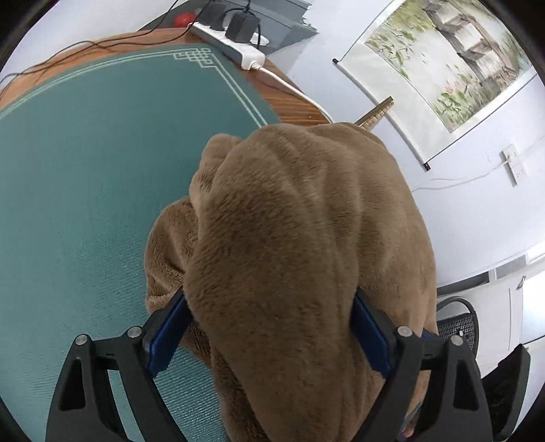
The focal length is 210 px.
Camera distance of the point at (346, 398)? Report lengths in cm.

7.2 cm.

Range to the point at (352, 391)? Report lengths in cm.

7.6 cm.

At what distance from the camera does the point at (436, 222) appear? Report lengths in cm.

86.0 cm.

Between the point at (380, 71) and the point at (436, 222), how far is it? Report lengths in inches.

33.6 in.

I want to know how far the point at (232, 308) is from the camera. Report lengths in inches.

3.0 in.

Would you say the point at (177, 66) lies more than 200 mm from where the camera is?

Yes.

